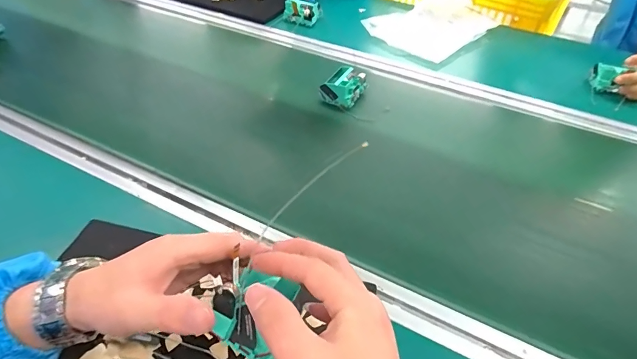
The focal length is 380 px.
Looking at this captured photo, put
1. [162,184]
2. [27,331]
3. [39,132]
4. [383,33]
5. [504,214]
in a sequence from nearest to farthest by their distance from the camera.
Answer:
1. [27,331]
2. [162,184]
3. [39,132]
4. [504,214]
5. [383,33]

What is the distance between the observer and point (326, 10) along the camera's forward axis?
0.87 metres

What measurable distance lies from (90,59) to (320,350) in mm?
716

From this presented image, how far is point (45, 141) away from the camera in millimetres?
538

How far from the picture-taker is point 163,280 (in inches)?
10.23

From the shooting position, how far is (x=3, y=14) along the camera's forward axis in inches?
31.88

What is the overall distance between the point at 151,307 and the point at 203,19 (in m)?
0.76

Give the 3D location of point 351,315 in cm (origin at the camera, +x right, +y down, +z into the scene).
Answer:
(1.8, 7.5, 20.7)

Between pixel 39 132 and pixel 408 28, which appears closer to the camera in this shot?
pixel 39 132

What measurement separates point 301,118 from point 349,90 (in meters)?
0.09

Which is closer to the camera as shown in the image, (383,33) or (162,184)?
(162,184)

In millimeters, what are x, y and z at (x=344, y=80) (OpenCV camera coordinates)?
(42, -158, 604)

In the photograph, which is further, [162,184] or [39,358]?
[162,184]

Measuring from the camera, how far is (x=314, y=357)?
0.629ft

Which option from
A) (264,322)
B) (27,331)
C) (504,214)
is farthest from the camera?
(504,214)

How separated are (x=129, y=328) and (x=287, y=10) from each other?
736 millimetres

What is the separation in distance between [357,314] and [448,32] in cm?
83.6

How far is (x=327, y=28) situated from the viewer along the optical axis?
825mm

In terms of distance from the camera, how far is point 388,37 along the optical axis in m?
0.81

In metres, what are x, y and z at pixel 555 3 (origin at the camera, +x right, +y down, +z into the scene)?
(0.521, -0.387, 0.828)

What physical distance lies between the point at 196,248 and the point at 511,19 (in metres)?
0.94

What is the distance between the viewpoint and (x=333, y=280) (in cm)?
22.7

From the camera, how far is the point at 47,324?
255 millimetres
